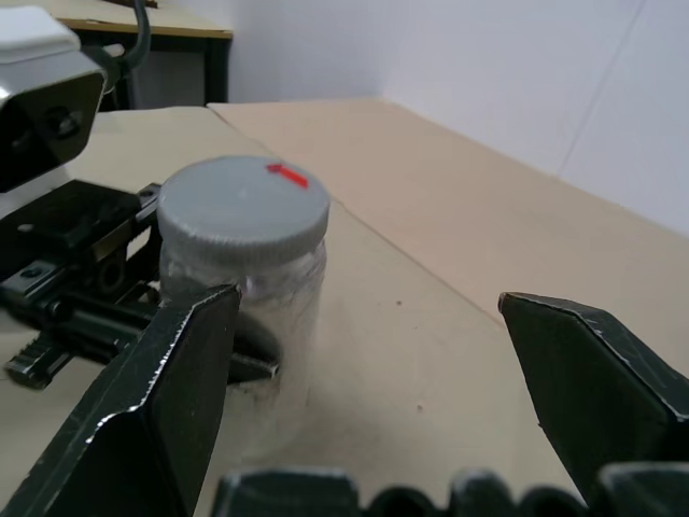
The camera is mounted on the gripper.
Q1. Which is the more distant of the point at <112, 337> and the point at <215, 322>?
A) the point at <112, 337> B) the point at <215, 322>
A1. A

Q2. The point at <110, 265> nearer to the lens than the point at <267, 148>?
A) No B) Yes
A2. B

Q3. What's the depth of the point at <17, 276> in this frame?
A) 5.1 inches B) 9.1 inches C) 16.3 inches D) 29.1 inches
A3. A

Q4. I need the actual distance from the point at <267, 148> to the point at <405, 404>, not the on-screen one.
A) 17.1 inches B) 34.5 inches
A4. A

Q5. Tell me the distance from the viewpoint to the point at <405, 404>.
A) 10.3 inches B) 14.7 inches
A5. A

